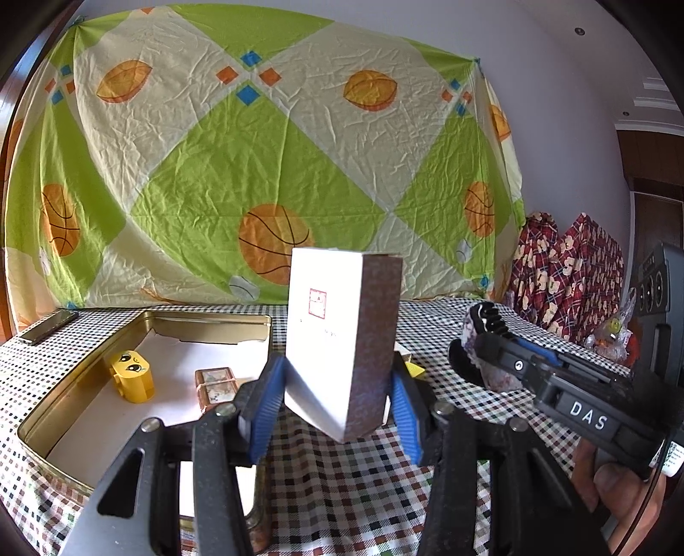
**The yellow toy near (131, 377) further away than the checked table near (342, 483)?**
yes

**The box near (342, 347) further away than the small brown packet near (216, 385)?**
no

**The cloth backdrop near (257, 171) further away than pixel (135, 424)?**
yes

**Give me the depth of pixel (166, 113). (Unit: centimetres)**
33.7 centimetres from the camera.

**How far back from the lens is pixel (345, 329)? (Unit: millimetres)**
About 88 millimetres.

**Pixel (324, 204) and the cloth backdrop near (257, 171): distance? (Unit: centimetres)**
Roughly 14.8 centimetres.

